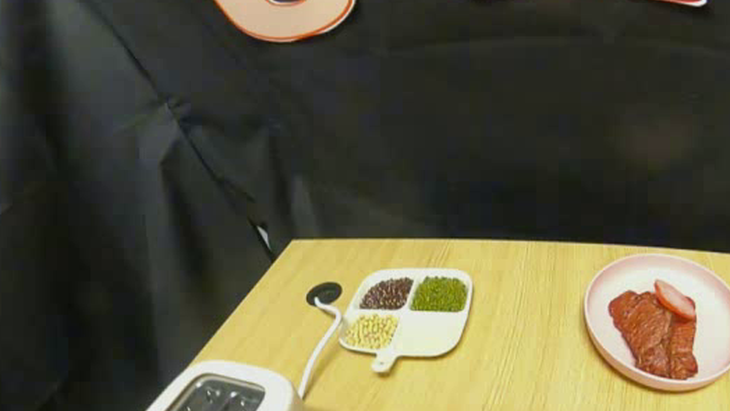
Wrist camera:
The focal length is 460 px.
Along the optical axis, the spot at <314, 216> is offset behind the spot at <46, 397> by 17.1 inches.
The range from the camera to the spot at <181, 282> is 36.9 inches.
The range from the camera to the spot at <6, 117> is 26.3 inches.
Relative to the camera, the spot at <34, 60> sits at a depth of 28.6 inches.
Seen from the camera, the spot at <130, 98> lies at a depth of 35.0 inches.
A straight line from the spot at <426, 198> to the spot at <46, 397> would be 33.6 inches long.
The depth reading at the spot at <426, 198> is 33.5 inches.
